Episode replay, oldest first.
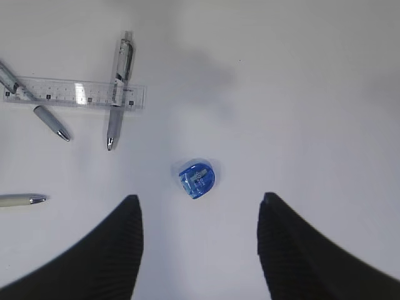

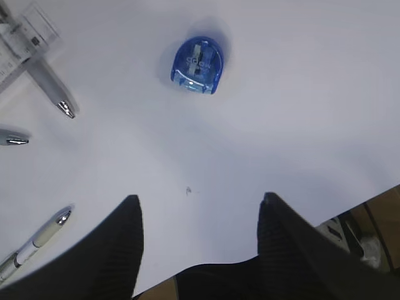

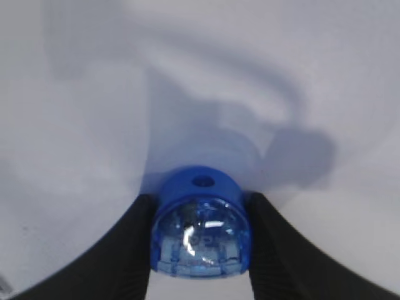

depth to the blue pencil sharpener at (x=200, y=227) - 0.100 metres.
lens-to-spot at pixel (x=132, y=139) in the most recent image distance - 0.109 metres.
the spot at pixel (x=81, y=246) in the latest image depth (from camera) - 0.129 metres.
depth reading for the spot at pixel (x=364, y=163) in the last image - 0.113 metres.
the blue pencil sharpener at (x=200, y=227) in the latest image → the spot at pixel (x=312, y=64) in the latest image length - 0.064 metres.
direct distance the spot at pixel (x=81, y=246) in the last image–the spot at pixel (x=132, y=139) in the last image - 0.055 metres.
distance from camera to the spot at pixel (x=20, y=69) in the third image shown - 0.100 metres.
